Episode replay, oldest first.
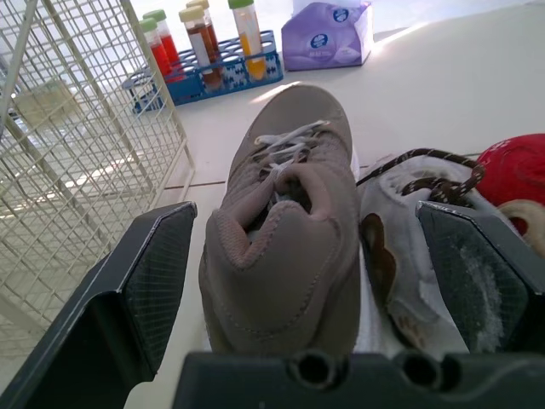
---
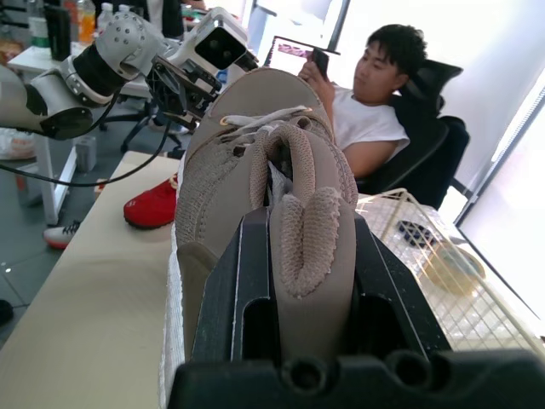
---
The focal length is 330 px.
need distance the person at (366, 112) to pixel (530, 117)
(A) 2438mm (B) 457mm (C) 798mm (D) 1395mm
B
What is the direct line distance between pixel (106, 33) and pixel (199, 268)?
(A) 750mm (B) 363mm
B
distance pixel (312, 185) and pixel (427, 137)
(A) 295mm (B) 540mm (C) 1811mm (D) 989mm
D
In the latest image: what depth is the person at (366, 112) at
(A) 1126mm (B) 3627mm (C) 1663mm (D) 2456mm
A
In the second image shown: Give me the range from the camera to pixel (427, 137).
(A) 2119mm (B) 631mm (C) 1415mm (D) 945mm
D
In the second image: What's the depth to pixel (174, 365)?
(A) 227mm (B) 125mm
B
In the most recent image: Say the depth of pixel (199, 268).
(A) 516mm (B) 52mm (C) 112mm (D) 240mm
C
